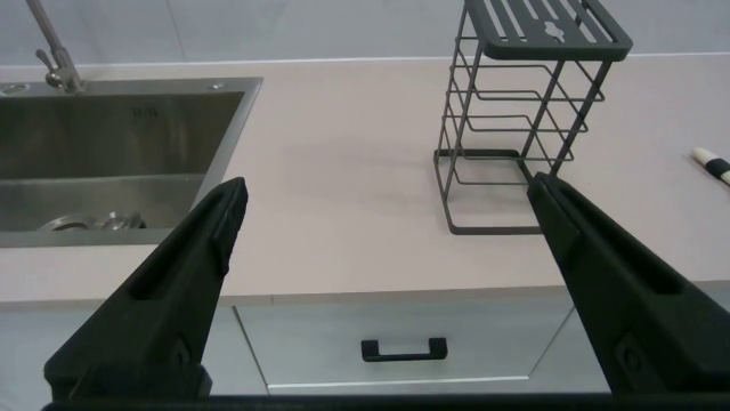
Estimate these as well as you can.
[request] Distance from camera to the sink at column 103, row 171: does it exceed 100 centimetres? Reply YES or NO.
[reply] NO.
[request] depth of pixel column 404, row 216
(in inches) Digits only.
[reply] 16.6
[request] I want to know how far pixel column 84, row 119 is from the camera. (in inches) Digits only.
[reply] 26.1
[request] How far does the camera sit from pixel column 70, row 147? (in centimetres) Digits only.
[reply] 68.9
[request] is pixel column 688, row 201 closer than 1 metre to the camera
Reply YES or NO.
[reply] YES.
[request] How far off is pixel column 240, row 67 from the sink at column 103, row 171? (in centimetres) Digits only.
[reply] 33.2
